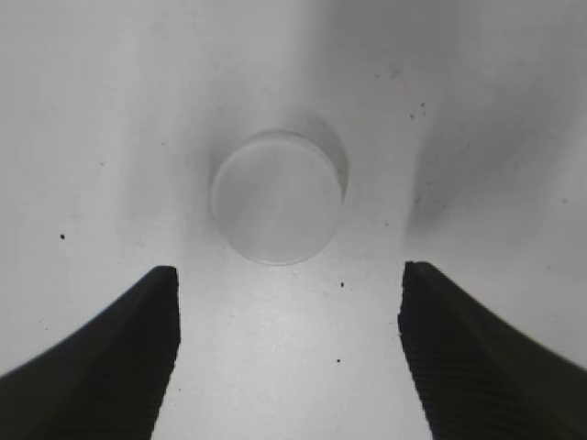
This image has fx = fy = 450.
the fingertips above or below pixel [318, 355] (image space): above
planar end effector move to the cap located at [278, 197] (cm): 0.3 left, 1.7 up
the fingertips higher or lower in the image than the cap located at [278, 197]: lower
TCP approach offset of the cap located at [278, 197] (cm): 2.8
